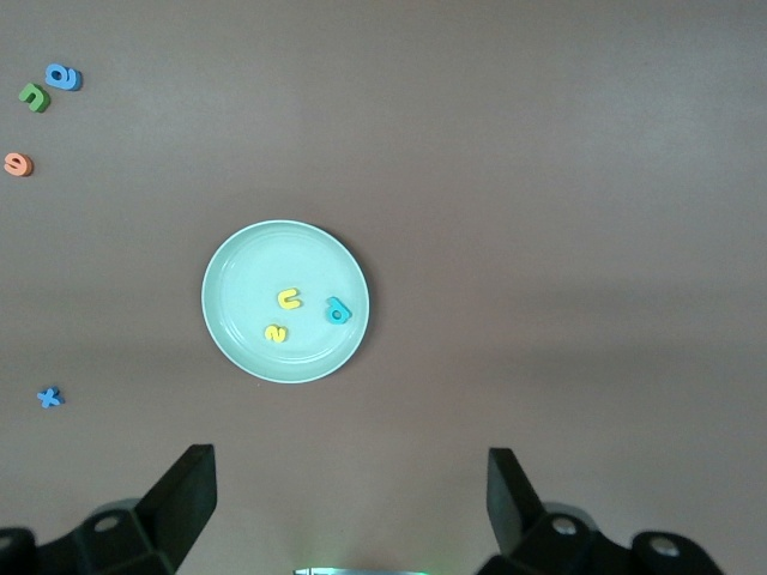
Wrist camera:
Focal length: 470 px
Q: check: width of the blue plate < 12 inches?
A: yes
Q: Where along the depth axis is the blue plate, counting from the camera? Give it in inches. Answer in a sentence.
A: The blue plate appears at a camera distance of 21.8 inches.
